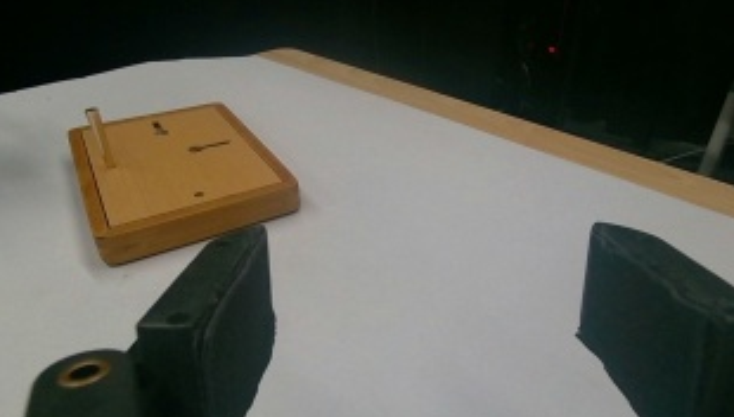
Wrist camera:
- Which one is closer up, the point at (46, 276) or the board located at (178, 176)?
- the point at (46, 276)
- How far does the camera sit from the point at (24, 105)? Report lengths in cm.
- 48.3 centimeters
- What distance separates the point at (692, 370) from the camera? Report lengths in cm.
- 6.8 centimeters
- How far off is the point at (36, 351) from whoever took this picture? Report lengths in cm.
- 23.4 centimeters
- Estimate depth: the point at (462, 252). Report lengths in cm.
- 30.2 centimeters
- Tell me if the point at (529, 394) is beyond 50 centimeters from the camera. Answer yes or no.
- no
